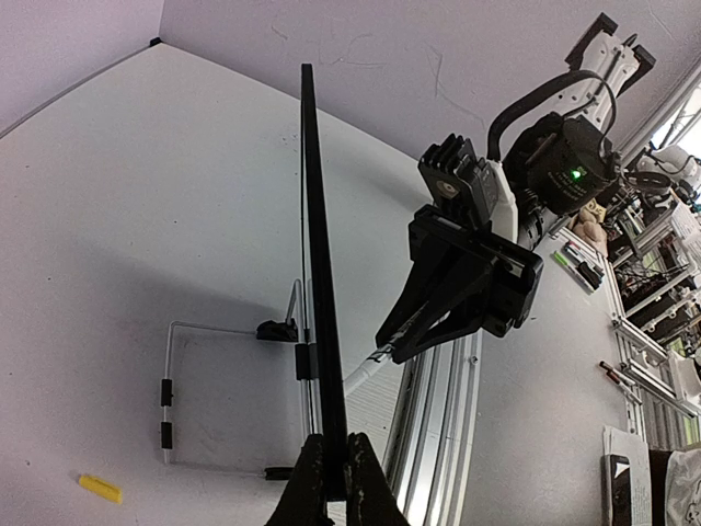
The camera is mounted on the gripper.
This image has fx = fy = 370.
Give the lateral move that would center the gripper on the yellow marker cap at (111,492). Measure in centimetres. Count left as positive.
Answer:
+21.0
How much do I need to move up or down, in my own frame, to center the gripper on the yellow marker cap at (111,492)? Measure in centimetres. Count down as positive.
Answer:
+21.3
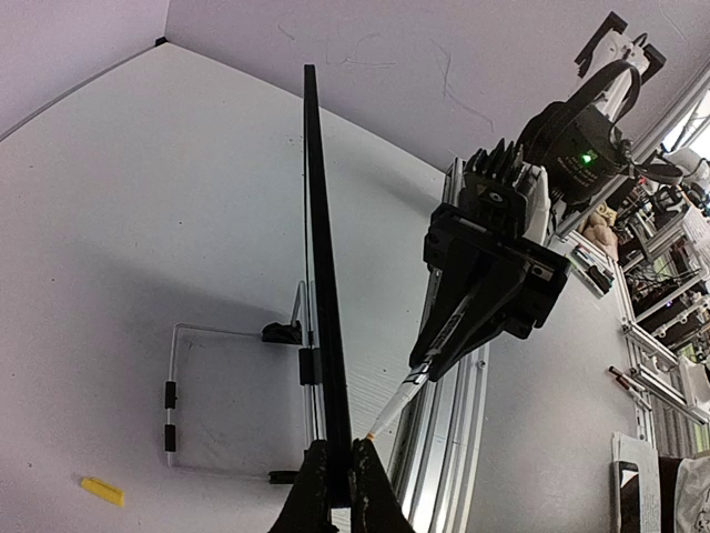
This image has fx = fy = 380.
Give the lateral move that would center the gripper on the small yellow marker cap at (92,485). Measure in centimetres. Positive means left.
Answer:
+22.9
How much do I need to move up or down, in my own frame, to center the gripper on the small yellow marker cap at (92,485)? Measure in centimetres. Use signs: + is down.
Answer:
+20.3
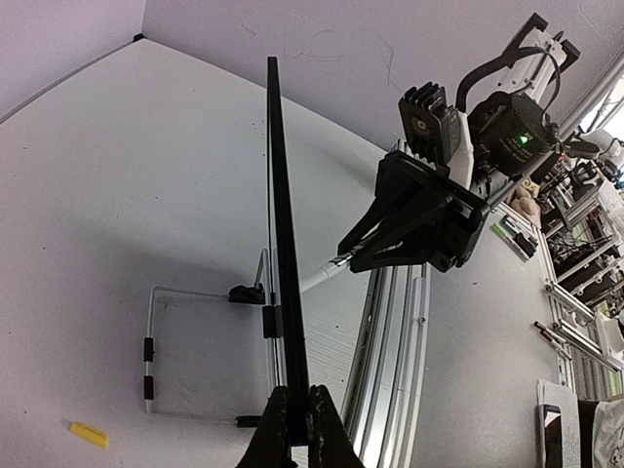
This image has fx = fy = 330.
Give the lateral move that would center the gripper on the yellow marker cap. Measure in centimetres. Count left as positive.
Answer:
+21.0
How much do I need to move up or down, in my own frame, to center the gripper on the yellow marker cap? Measure in centimetres. Positive means down.
Answer:
+21.4
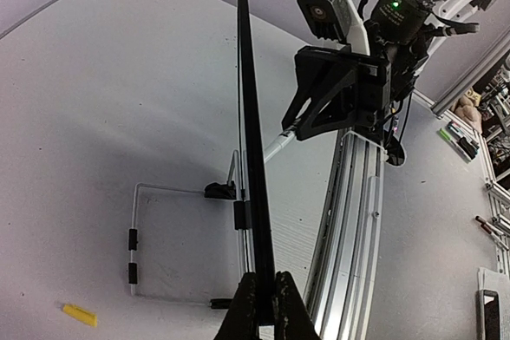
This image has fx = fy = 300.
Give the lateral move that would center the gripper on the yellow marker cap. Measure in centimetres. Count left as positive.
Answer:
+22.8
How much do I need to move up or down, in my own frame, to center the gripper on the yellow marker cap? Measure in centimetres. Count down as positive.
Answer:
+20.7
